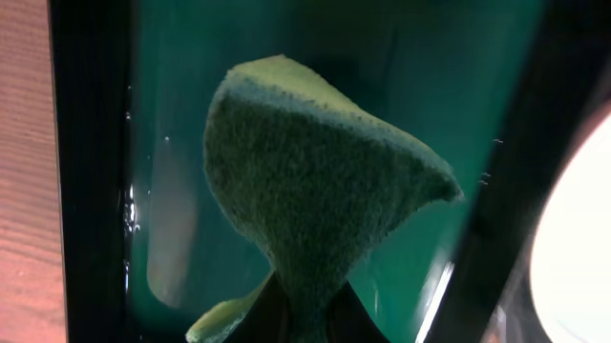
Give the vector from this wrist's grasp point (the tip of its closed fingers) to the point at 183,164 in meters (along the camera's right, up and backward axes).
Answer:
(-0.063, 0.038, -0.065)

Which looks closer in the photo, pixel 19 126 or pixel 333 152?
pixel 333 152

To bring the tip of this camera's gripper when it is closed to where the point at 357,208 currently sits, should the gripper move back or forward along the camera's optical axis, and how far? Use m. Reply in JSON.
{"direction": "back", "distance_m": 0.020}

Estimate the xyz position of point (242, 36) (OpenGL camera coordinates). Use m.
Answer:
(-0.030, 0.063, -0.142)

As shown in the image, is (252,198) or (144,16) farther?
(144,16)

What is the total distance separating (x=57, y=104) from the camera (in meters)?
0.114

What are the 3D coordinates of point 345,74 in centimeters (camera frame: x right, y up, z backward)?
(1.7, 4.5, -14.4)

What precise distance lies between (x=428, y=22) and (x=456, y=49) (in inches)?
0.69

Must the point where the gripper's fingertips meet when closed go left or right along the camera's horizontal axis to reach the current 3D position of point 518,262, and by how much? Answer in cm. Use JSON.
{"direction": "right", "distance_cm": 8.8}

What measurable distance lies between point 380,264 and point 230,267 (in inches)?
3.30

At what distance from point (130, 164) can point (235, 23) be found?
8.9cm

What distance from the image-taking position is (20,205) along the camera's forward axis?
0.176m

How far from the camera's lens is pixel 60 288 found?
191 millimetres

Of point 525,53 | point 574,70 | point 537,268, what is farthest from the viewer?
point 537,268

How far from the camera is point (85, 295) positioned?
0.150m

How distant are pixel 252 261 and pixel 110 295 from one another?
3.10 inches

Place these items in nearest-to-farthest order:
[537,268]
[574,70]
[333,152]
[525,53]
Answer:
[333,152], [574,70], [525,53], [537,268]

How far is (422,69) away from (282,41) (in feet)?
0.215

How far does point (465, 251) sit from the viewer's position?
158 mm

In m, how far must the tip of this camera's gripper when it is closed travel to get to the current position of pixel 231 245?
0.087

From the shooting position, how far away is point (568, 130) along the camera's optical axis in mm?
113

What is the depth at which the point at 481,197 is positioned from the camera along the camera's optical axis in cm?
15.3

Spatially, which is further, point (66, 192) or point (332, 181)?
point (66, 192)

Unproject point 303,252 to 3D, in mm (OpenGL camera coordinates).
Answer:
(-1, -20, -77)

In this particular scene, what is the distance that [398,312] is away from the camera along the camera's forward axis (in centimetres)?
17.8

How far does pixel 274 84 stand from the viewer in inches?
3.18

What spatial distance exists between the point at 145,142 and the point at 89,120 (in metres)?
0.030
